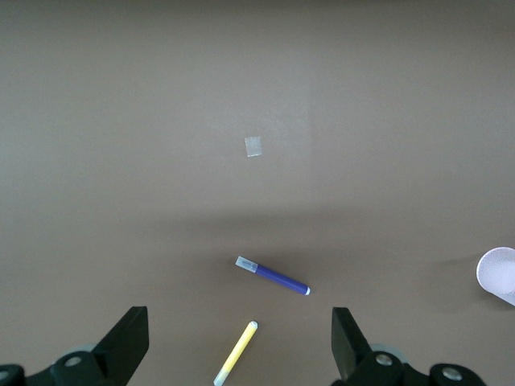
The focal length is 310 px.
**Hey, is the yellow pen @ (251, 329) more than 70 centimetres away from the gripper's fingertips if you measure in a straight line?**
No.

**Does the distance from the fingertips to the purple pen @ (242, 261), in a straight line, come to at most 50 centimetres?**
Yes.

